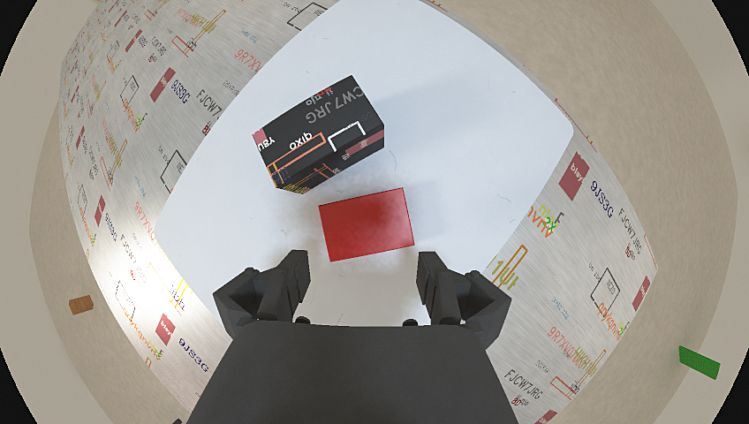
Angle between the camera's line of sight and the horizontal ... 88°
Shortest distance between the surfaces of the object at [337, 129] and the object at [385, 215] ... 0.018 metres
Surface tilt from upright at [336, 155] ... 1°
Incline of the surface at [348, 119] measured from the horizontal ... 0°
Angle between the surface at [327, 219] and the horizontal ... 1°
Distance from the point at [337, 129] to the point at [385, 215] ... 0.074 metres
